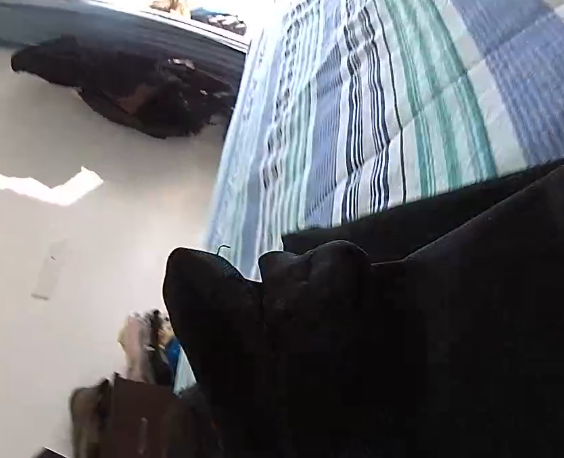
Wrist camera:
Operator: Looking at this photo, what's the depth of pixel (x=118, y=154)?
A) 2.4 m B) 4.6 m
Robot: A
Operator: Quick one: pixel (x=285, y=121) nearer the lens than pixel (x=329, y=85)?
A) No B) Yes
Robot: A
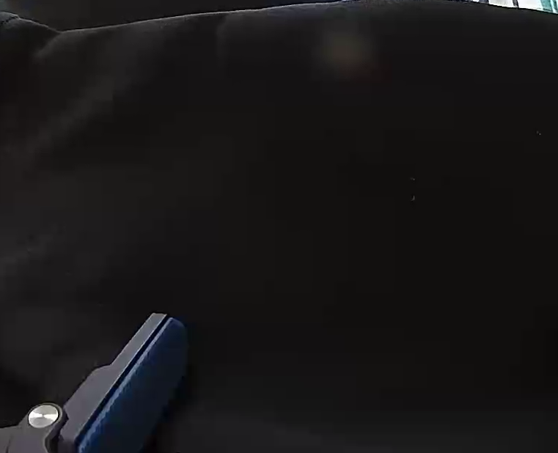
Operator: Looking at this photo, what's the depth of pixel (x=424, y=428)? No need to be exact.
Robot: 0.1 m.
